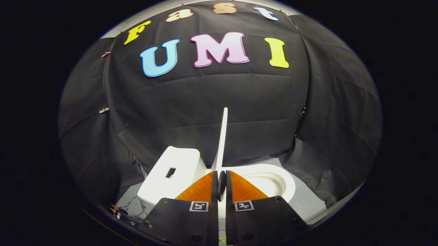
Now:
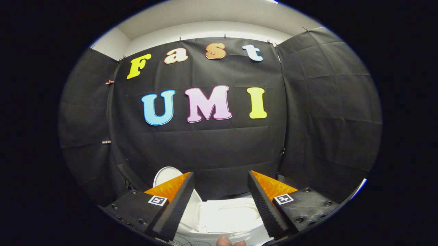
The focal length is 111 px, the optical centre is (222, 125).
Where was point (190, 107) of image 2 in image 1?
[198, 51]
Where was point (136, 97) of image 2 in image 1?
[134, 55]
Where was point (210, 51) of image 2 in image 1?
[219, 8]
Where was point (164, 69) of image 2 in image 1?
[166, 26]
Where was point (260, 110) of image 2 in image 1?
[281, 60]
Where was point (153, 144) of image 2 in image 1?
[155, 100]
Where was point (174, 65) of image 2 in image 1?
[177, 21]
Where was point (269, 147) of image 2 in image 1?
[290, 103]
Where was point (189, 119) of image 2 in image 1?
[196, 64]
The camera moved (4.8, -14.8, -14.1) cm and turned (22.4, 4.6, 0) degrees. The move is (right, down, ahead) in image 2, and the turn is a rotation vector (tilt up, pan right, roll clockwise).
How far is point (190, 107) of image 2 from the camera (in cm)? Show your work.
In image 1: (198, 51)
Lens distortion: too large to triangulate
Estimated depth ≈ 90.6 cm
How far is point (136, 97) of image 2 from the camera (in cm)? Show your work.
In image 1: (134, 55)
Lens distortion: too large to triangulate
Estimated depth ≈ 81.8 cm
